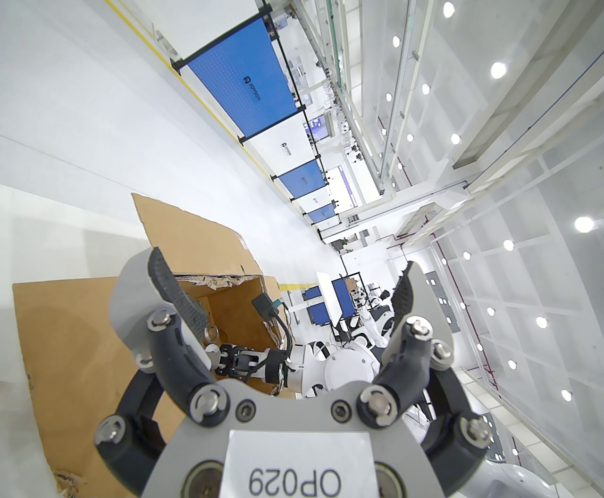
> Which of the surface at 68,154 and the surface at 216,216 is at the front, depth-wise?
The surface at 68,154.
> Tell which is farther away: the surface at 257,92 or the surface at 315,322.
The surface at 315,322.
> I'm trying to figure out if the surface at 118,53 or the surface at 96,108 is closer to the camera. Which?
The surface at 96,108.
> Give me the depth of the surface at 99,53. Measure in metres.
Approximately 1.36 m.
